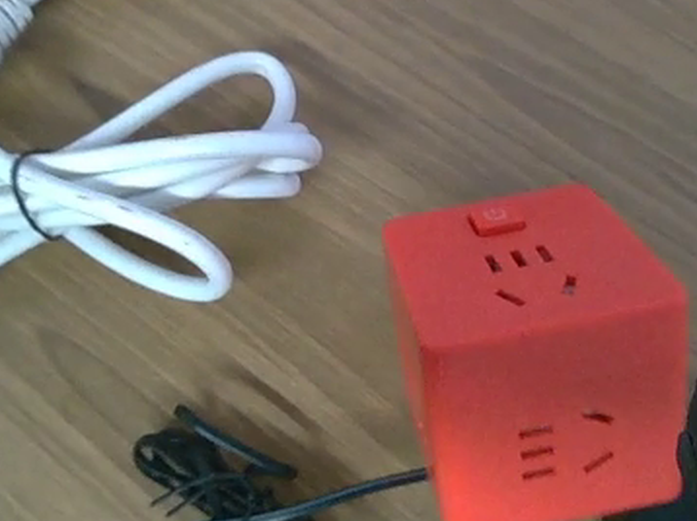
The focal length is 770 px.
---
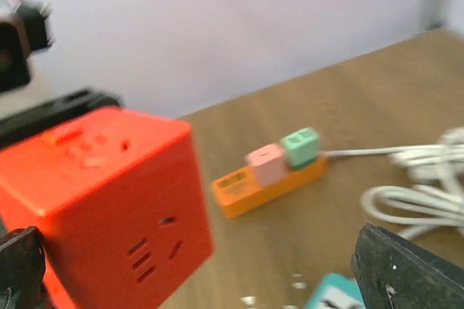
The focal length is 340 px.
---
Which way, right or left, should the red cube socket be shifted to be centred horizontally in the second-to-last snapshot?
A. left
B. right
A
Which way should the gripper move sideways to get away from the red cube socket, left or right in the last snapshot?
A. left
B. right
B
